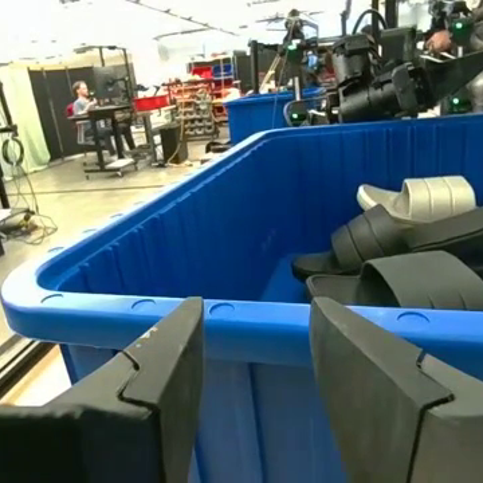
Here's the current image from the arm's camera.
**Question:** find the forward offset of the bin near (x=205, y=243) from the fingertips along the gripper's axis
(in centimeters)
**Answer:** The approach depth from the fingertips to the bin near (x=205, y=243) is about 32 cm.

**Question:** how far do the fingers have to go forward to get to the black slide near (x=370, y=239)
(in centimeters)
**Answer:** The along-axis distance from the fingertips to the black slide near (x=370, y=239) works out to 35 cm.

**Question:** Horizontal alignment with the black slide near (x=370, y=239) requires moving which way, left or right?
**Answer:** In this image, the black slide near (x=370, y=239) sits on the gripper's right.

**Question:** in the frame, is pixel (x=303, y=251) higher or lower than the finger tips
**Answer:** In the frame, pixel (x=303, y=251) appears higher than the finger tips.

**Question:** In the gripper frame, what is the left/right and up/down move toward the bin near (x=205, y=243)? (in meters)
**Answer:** To center the bin near (x=205, y=243) on the tool axis, the gripper moves 0.03 m left and 0.09 m down.

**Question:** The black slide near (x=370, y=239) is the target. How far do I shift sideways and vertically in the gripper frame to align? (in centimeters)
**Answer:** To line the gripper up with the black slide near (x=370, y=239) in its own frame, it should move 15 cm right and 10 cm down.

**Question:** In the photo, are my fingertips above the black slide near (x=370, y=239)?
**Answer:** No.

